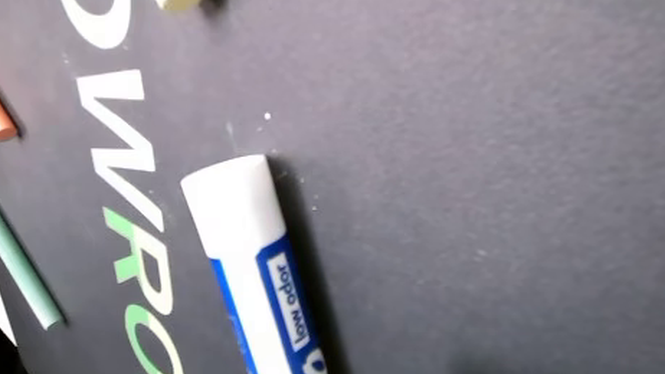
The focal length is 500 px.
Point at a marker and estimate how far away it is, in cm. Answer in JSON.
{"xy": [231, 196], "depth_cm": 9.9}
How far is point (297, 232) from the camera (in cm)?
11.0
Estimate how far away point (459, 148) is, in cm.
7.8
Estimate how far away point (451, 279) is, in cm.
8.7
